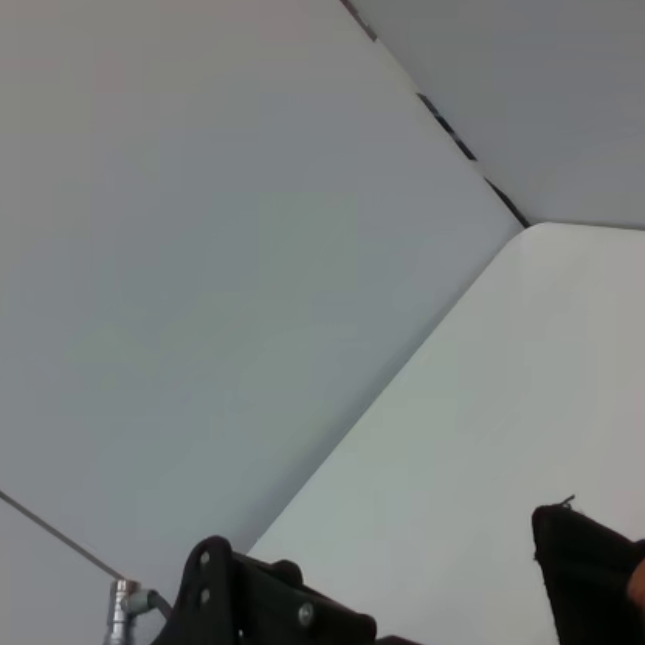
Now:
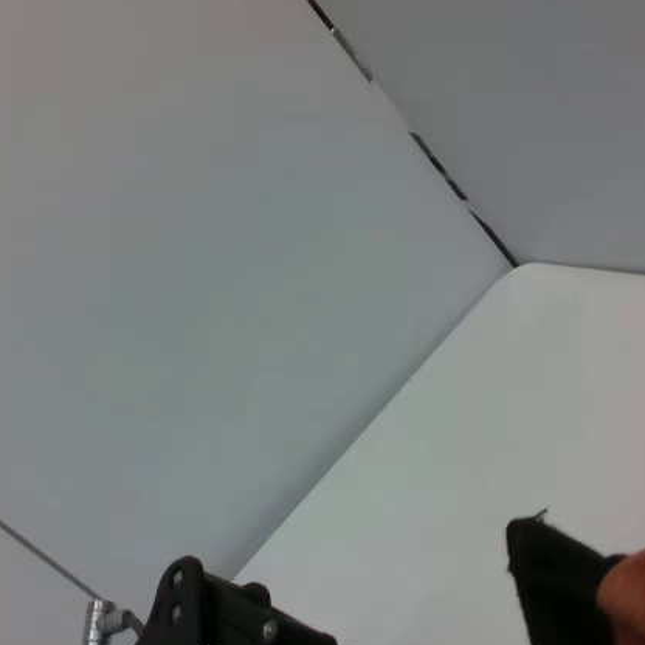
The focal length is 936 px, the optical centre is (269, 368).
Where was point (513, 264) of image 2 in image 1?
[525, 224]
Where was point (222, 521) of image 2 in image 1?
[235, 495]
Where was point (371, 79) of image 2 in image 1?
[375, 38]
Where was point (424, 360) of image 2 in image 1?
[434, 326]
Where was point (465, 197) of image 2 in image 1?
[475, 157]
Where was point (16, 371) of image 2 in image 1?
[22, 350]
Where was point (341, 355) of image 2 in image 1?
[351, 324]
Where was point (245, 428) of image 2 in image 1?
[256, 401]
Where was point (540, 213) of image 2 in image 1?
[551, 172]
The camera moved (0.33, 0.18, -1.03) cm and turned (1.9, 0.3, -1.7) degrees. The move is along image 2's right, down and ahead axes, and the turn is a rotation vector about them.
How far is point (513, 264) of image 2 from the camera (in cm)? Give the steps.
Match in image 1: (525, 224)
Lens distortion: small
Corrected for the turn = (525, 224) rotated by (-1.9, -0.3, 1.7) degrees = (522, 263)
Parallax in x = 522 - 513 = 9 px, too small to triangulate
Estimated depth ≈ 78.4 cm
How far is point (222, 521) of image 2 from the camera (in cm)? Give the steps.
Match in image 1: (235, 495)
Lens distortion: small
Corrected for the turn = (235, 495) rotated by (-1.9, -0.3, 1.7) degrees = (226, 526)
Parallax in y = 526 - 521 = 5 px, too small to triangulate
Estimated depth ≈ 71.9 cm
